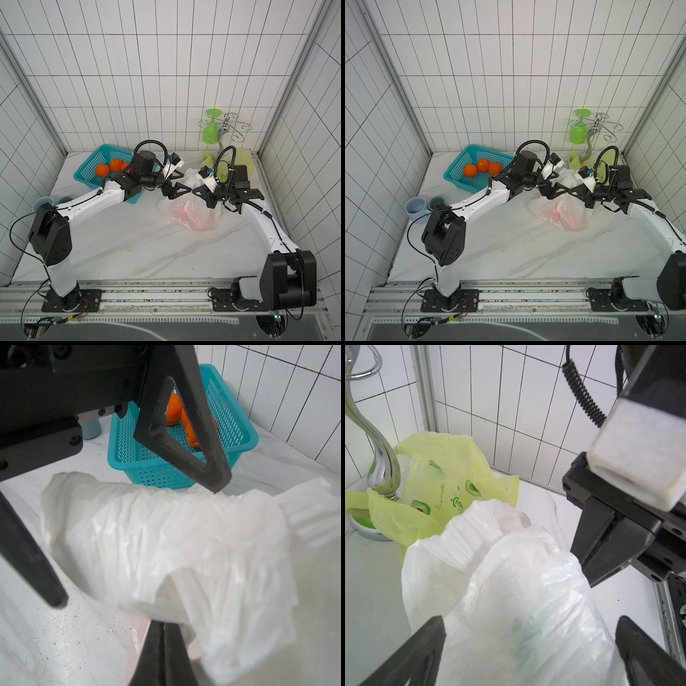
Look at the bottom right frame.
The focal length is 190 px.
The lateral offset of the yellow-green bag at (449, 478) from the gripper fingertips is 5.4 inches left.
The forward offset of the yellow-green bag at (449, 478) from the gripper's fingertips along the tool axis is 11.0 inches.
